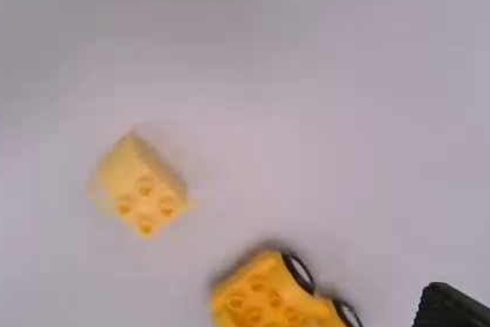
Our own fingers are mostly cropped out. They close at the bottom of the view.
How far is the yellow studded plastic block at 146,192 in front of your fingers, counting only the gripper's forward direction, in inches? 5.1 in
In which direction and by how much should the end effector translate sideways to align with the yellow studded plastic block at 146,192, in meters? 0.028 m to the left
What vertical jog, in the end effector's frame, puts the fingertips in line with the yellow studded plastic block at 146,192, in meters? 0.052 m down
